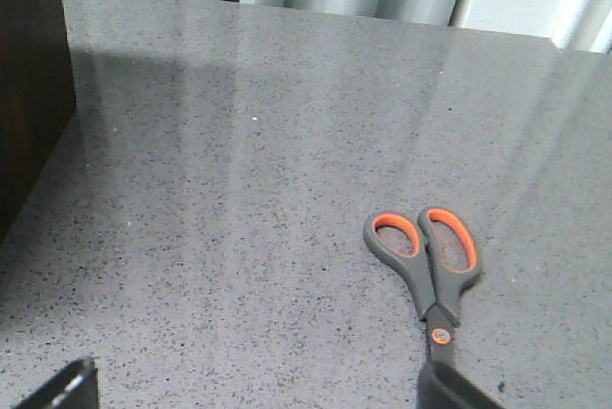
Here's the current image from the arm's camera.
Moving the scissors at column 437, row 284 the least distance sideways to touch a side border, which border, left or right, would it touch?
Answer: Right.
Should someone push the handle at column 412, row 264 rightward, as the camera sees it, to bring it within the gripper's reach?
Answer: No.
If the handle were pushed directly toward the centre of the photo, which way would it move in the image, right or left?
Answer: Left.
